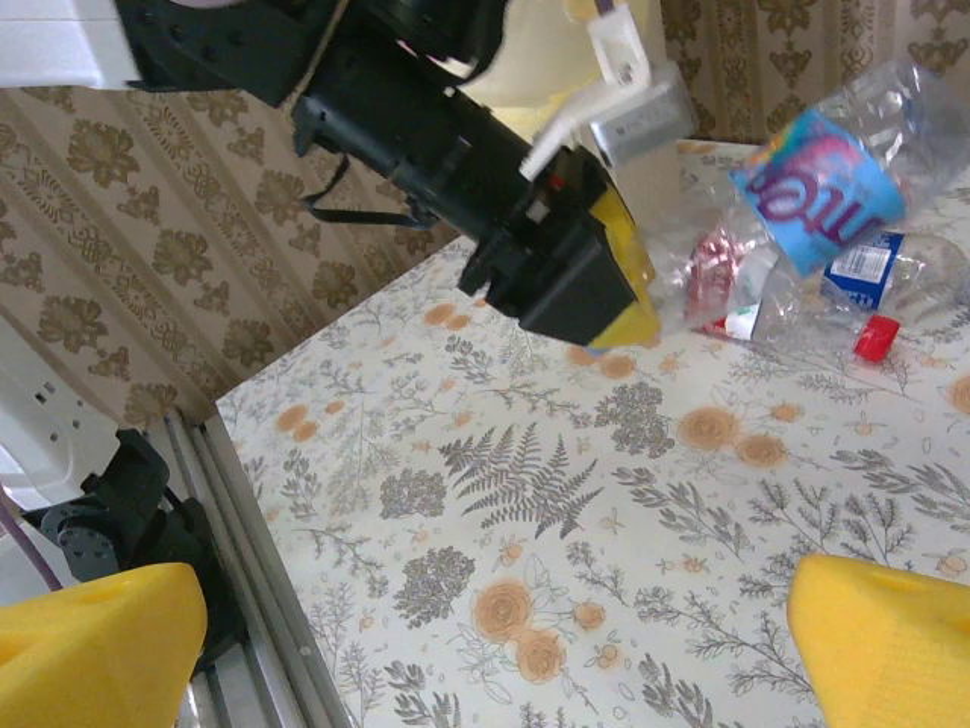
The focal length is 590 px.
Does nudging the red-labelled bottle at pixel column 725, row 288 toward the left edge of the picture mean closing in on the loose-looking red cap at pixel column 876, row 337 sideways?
no
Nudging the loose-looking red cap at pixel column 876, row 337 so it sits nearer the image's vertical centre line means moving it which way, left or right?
left
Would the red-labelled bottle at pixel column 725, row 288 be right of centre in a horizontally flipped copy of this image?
no
